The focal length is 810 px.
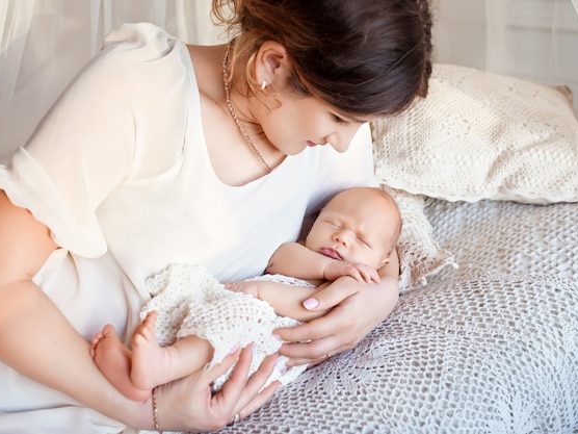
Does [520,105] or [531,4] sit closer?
[520,105]

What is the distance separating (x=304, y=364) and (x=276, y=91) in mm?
492

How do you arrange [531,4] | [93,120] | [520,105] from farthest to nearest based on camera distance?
[531,4]
[520,105]
[93,120]

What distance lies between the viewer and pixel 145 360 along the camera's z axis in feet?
3.89

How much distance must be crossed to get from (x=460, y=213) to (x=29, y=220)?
1.12 metres

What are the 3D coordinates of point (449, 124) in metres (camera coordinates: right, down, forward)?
(0.39, -0.22, 1.96)

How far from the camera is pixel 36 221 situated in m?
1.18

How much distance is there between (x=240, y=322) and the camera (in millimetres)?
1290

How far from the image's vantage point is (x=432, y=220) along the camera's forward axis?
77.6 inches

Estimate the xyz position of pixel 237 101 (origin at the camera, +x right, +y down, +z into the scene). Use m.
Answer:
(-0.09, -0.21, 1.45)

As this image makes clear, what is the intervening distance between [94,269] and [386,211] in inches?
24.1

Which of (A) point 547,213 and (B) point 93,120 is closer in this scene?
(B) point 93,120

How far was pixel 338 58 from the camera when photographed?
1221 millimetres

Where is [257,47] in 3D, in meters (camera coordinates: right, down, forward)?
(-0.05, -0.28, 1.33)

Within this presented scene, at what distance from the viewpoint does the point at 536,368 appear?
1487 millimetres

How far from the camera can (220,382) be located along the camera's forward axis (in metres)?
1.31

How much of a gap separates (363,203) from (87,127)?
648 mm

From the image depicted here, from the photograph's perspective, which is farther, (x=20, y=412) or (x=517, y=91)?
(x=517, y=91)

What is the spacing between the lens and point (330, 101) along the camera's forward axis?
1282 mm

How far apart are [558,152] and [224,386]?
1067mm

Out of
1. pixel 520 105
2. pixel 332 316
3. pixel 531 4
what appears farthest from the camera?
pixel 531 4

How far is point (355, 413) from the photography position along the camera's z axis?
1309 millimetres

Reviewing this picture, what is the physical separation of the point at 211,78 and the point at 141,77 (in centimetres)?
19
